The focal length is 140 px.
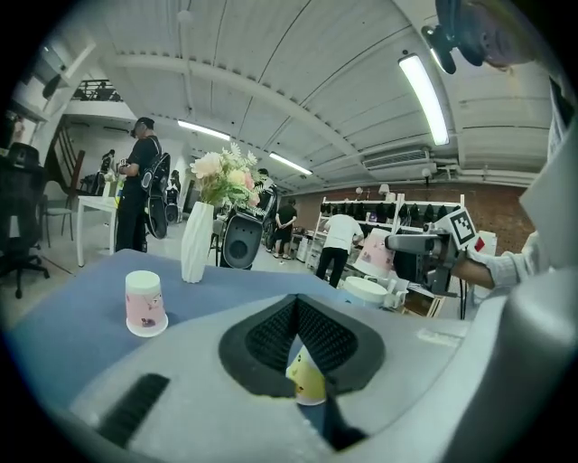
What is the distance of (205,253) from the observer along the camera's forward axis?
0.31m

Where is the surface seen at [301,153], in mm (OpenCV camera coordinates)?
(200, -1986, 3327)

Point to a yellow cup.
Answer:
(307, 380)

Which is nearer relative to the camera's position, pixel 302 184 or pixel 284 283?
pixel 284 283

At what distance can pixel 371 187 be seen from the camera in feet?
10.33

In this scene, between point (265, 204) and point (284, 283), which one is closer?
point (284, 283)

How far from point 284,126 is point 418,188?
3045 mm

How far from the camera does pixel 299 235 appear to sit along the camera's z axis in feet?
14.65

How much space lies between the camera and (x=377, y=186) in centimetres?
300.7

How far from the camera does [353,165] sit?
313.5 cm

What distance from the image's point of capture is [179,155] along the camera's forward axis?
3.31 metres

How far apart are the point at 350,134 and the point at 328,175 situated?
6.860ft

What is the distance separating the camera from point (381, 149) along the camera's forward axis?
2.14m

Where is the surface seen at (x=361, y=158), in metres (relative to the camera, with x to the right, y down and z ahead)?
(1.499, -1.541, 2.637)

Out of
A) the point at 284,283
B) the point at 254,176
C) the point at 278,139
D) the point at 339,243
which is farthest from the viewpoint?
the point at 278,139

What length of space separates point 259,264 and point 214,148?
13.291ft

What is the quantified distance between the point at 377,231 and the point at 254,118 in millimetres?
3194

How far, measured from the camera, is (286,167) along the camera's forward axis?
4.42 meters
